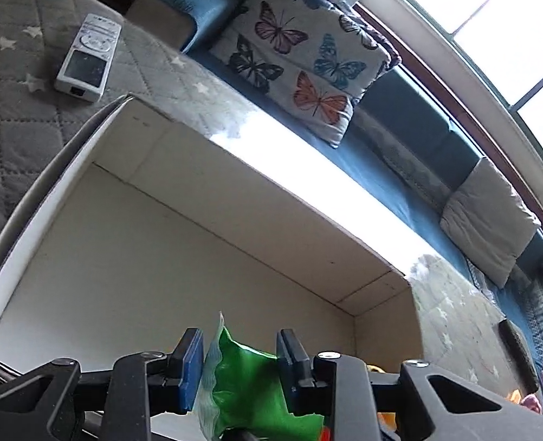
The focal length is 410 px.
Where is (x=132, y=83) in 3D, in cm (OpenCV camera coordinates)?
(-14.4, -14.6, 38.9)

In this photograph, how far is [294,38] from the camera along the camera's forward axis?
4.723 feet

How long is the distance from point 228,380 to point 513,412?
10.2 cm

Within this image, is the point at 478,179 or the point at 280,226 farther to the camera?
the point at 478,179

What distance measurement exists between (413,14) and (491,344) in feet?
7.11

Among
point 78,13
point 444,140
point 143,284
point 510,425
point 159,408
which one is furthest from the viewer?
point 444,140

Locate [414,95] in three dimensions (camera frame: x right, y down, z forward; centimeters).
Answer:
(68.0, -59.3, 175.2)

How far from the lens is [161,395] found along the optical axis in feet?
0.31

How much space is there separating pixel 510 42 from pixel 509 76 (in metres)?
0.24

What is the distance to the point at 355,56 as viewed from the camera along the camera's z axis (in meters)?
1.48

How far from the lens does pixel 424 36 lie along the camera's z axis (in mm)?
2163

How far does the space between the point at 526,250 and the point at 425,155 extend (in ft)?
3.12

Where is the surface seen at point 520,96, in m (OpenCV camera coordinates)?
(1.803, -0.908, 2.398)

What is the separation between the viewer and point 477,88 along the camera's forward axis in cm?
228.4

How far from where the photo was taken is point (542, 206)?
2370 millimetres

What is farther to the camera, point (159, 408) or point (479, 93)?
point (479, 93)

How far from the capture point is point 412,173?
6.260 feet

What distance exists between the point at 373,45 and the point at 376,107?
362 mm

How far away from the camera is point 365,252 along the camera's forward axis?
0.32 m

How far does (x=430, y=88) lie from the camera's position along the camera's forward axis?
6.644 ft

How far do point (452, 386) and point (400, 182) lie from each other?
187.2 centimetres

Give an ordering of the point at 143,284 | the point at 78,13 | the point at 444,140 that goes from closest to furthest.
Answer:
the point at 143,284, the point at 78,13, the point at 444,140

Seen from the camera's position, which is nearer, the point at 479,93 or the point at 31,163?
the point at 31,163
